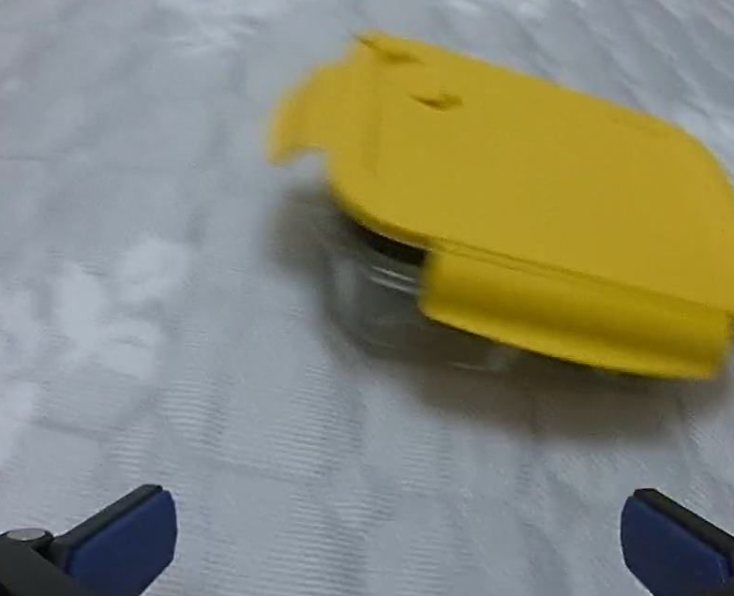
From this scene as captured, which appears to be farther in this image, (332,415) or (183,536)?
(332,415)

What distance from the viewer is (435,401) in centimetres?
26.4

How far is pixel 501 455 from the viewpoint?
25.2cm

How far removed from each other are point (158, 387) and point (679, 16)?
2.375 ft

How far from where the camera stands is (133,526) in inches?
4.63

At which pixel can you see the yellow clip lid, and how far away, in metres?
(536, 202), 0.253 metres

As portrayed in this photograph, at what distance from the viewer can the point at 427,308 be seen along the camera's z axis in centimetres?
22.3

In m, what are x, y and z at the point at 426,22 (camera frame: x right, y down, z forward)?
(0.045, -0.217, 0.522)

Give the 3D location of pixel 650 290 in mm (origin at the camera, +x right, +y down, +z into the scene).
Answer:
(97, -3, 229)

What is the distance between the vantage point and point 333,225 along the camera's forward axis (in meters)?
0.242

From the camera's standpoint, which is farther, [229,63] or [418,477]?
[229,63]

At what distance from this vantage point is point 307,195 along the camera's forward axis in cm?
33.4

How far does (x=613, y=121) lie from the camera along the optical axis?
31.9 centimetres

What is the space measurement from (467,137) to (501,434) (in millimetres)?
118

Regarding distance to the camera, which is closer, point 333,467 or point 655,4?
point 333,467

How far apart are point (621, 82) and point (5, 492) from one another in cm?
50.4

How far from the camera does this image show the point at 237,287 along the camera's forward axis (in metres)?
0.283

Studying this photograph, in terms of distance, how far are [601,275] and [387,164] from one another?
0.272 feet

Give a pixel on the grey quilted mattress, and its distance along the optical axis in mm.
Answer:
[21, 193], 300 mm
